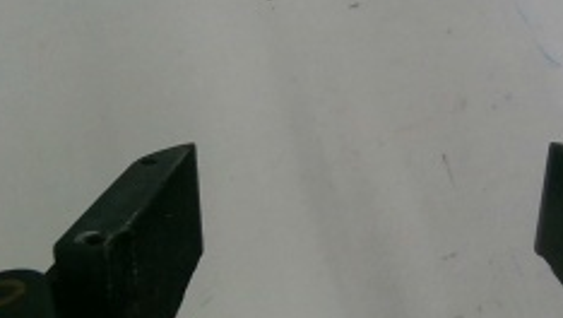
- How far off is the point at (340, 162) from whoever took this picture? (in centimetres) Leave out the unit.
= 24.1
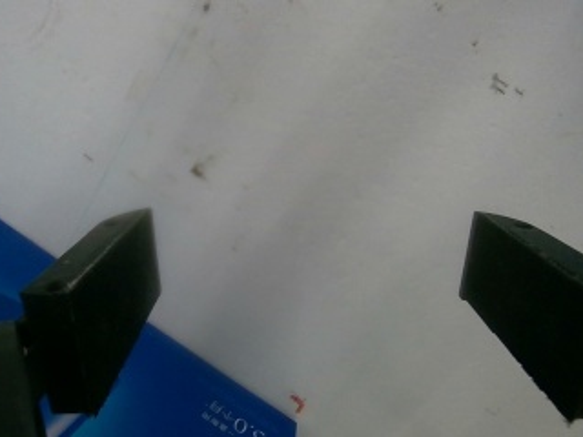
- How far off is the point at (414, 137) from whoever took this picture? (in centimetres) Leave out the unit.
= 18.7
